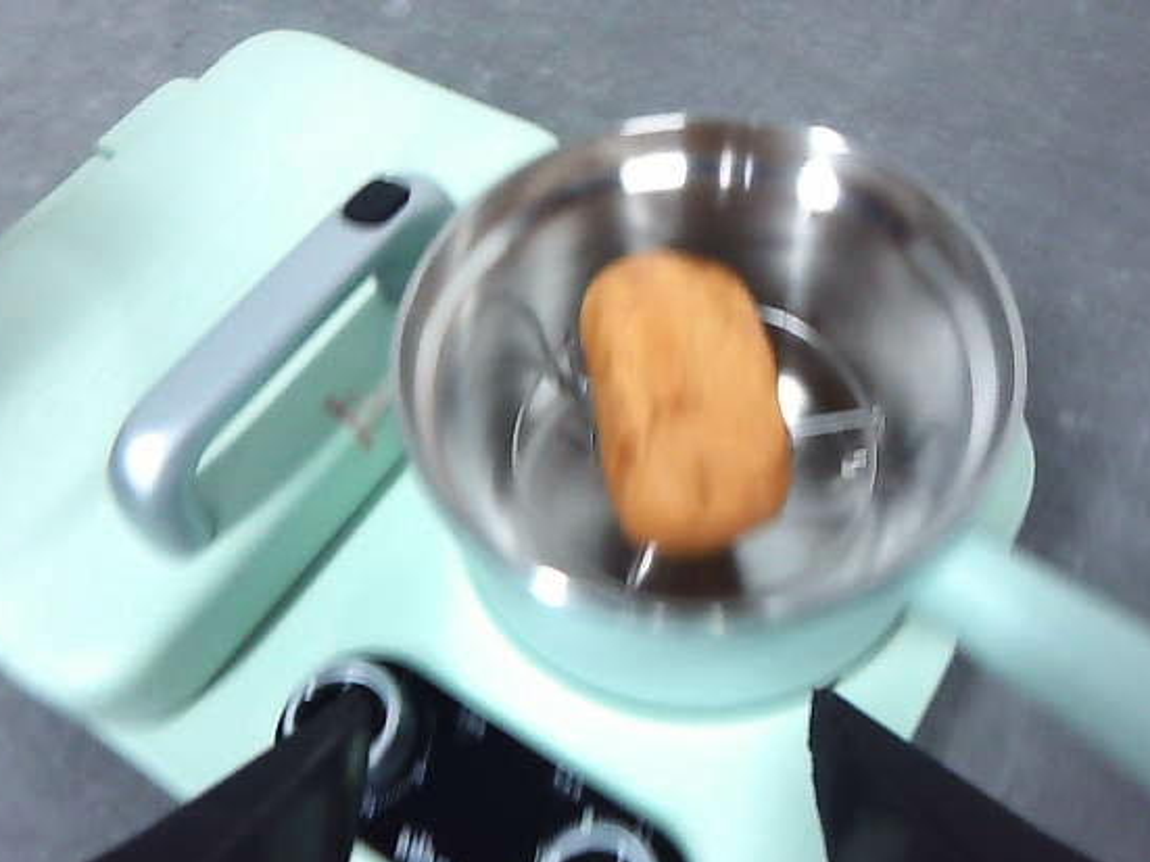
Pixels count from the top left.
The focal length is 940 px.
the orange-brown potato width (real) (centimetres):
4.8
